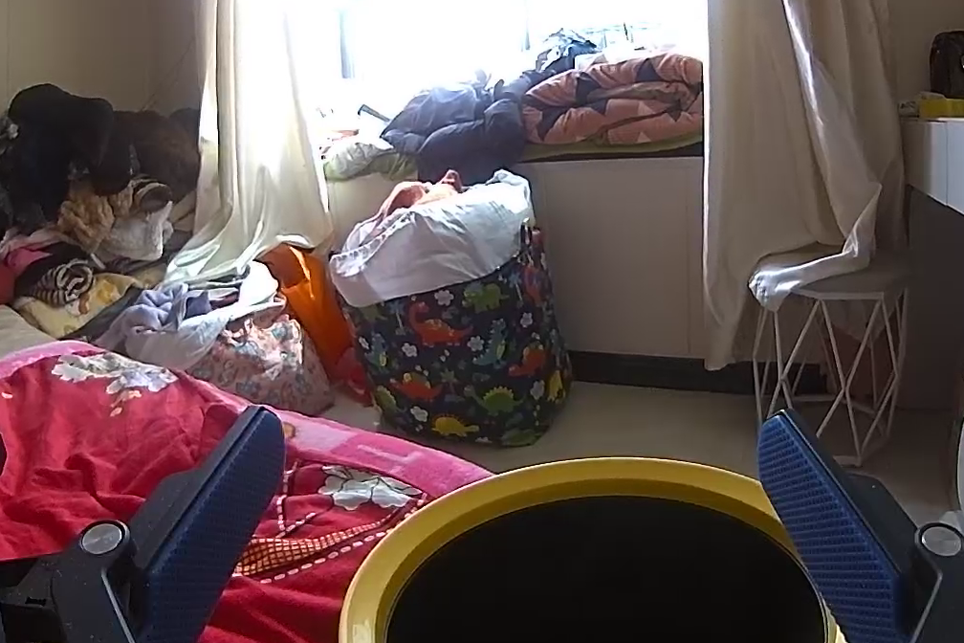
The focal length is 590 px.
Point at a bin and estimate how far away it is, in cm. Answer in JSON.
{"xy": [538, 580], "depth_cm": 35.8}
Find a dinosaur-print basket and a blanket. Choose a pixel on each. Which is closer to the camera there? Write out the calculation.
Dinosaur-print basket: at (470, 360), depth ≈ 128.5 cm
Blanket: at (650, 97), depth ≈ 143.6 cm
Depths: 128.5 < 143.6
Closer to the camera: dinosaur-print basket
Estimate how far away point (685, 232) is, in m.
1.445
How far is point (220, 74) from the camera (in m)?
1.702
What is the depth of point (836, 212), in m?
1.071
